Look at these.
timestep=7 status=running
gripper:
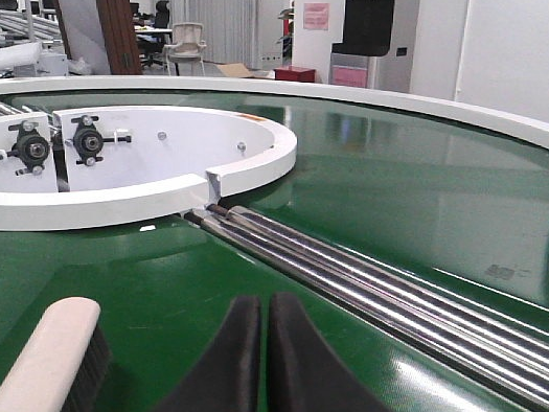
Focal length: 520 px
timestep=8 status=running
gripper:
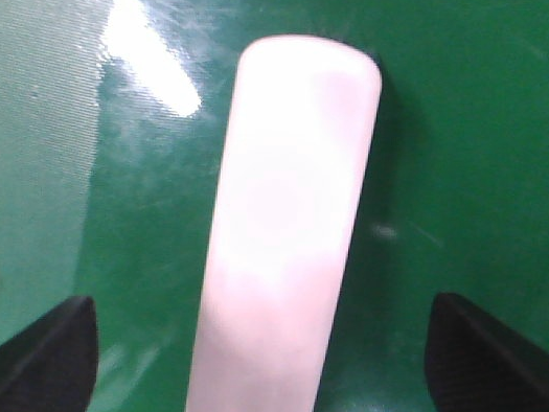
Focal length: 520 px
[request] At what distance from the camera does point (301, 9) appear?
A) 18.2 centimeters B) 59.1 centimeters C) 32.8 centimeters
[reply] A
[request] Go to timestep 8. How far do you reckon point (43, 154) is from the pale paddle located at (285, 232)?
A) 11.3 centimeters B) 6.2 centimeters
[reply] A
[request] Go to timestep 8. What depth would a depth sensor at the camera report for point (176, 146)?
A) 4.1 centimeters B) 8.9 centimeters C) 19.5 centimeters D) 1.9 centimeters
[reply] C
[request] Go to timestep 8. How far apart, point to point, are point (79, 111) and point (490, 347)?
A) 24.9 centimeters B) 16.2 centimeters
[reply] B
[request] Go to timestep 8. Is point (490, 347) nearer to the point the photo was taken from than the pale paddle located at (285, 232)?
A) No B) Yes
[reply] B
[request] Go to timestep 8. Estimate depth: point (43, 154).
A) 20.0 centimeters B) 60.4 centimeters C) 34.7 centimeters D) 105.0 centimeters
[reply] A
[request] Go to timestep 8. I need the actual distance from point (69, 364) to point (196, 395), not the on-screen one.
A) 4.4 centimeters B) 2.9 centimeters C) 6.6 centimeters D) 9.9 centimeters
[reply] C
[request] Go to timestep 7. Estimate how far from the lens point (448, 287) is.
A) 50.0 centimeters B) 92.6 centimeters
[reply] A
